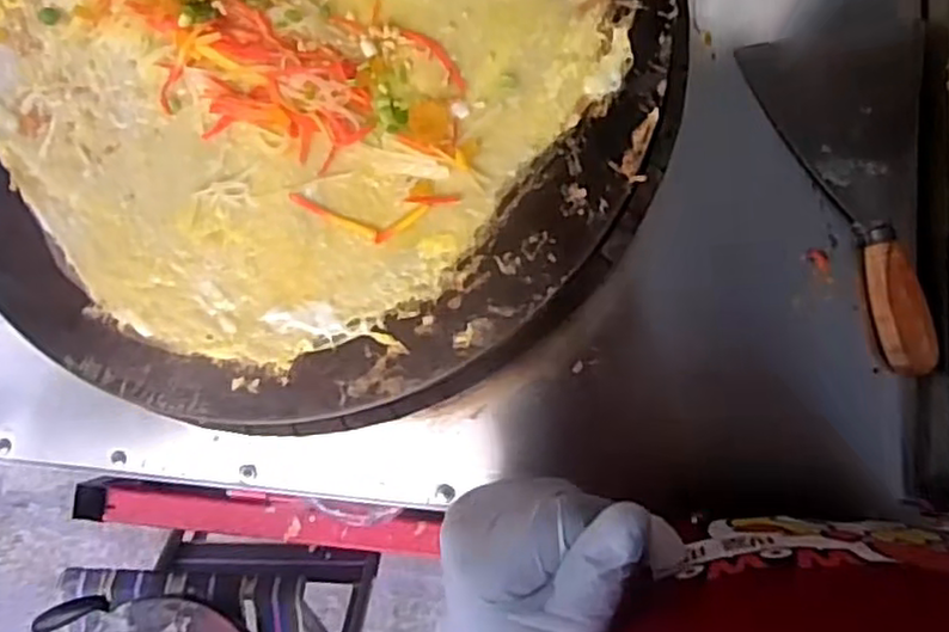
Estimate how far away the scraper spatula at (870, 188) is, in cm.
47.7
